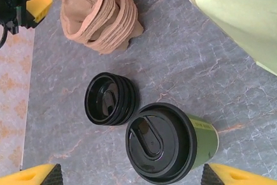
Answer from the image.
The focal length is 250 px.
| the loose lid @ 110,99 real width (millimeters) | 97 |
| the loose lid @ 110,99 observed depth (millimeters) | 429 |
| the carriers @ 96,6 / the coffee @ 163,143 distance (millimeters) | 216 |
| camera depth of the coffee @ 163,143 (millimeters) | 261 |
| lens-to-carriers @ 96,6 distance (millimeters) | 359 |
